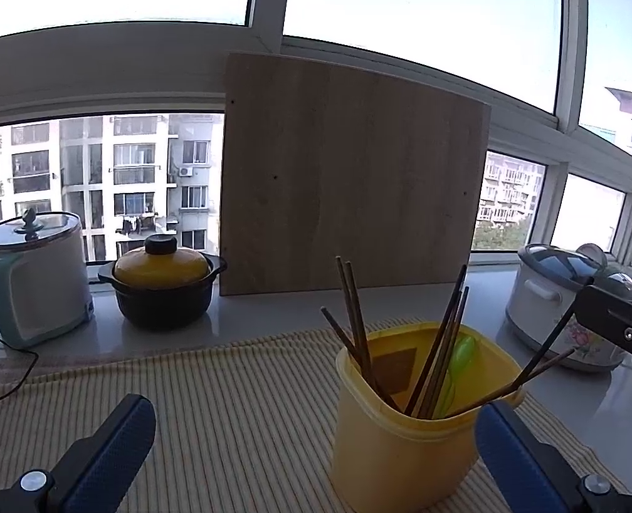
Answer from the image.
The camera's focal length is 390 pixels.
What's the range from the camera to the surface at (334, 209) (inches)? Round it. around 27 in
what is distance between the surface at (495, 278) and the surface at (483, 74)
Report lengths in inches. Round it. around 21 in
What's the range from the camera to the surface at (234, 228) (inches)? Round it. around 25 in
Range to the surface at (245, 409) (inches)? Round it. around 16 in
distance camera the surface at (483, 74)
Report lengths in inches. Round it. around 33 in
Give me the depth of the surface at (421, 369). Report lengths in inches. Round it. around 14 in
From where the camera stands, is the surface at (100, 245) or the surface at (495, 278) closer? the surface at (100, 245)
